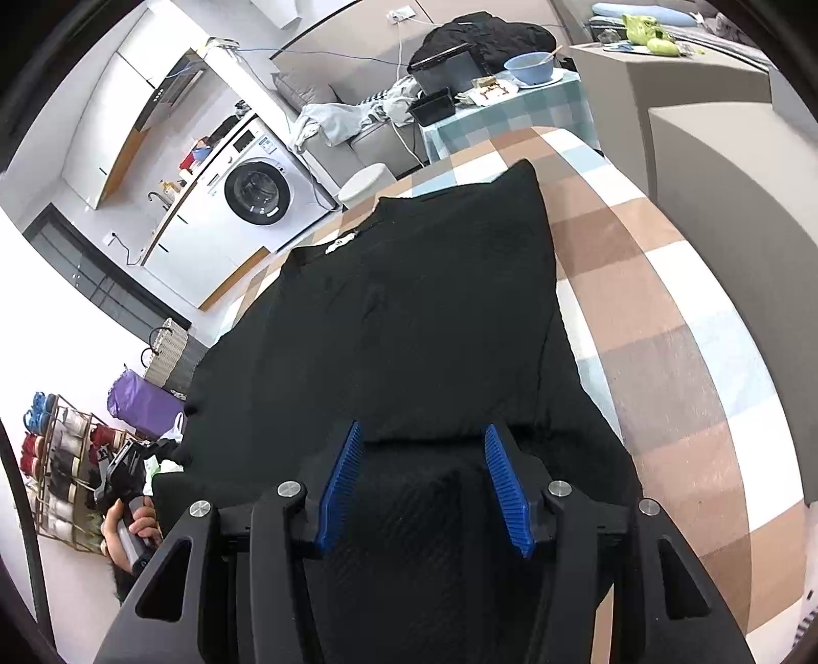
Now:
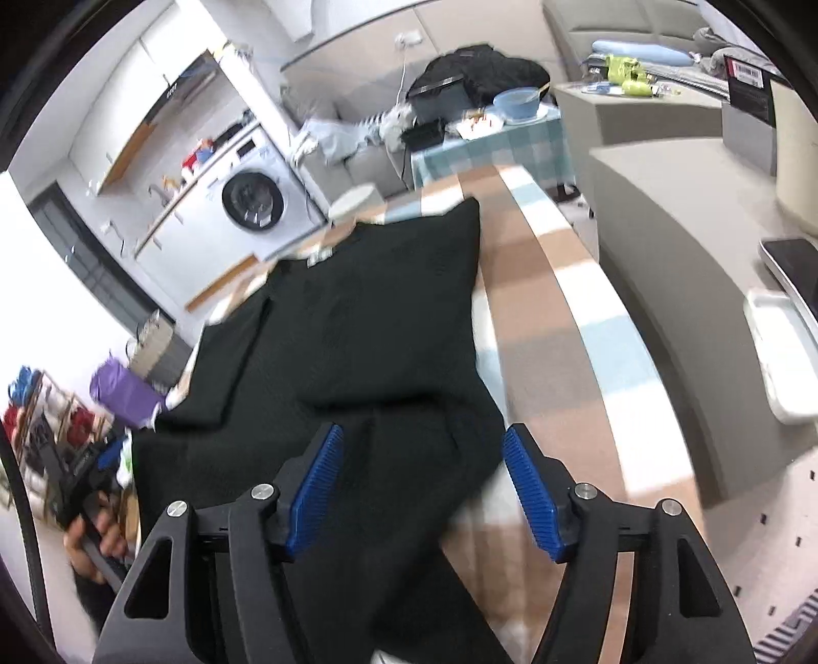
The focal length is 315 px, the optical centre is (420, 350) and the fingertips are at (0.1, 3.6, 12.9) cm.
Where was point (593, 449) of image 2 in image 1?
[717, 485]
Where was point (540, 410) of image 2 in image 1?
[661, 439]
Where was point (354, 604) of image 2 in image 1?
out of view
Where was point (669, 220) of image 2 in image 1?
[760, 192]
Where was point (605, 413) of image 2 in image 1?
[729, 440]
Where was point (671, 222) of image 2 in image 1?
[762, 194]
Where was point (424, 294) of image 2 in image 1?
[487, 284]
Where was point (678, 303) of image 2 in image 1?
[772, 293]
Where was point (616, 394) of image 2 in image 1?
[741, 415]
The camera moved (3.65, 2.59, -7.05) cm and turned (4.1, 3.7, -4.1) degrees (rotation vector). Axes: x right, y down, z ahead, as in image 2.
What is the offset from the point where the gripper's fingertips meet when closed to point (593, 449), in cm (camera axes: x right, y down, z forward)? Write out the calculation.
Match in image 1: (717, 485)
Lens distortion: too large to triangulate
Depth ≈ 17.3 cm
Right of the camera ≈ 11.2 cm
Down from the camera ≈ 6.4 cm
From the fingertips = (right, down, depth) - fingertips = (11.2, 6.4, 17.3) - (0.1, 3.6, 12.9) = (11.1, 2.8, 4.4) cm
Between the fingers? no
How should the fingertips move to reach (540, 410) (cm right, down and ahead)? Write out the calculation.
Match in image 1: (661, 439)
Lens distortion: too large to triangulate
Depth ≈ 20.6 cm
Right of the camera ≈ 8.4 cm
Down from the camera ≈ 4.2 cm
From the fingertips = (right, down, depth) - fingertips = (8.4, 4.2, 20.6) - (0.1, 3.6, 12.9) = (8.3, 0.6, 7.7) cm
Between the fingers? no
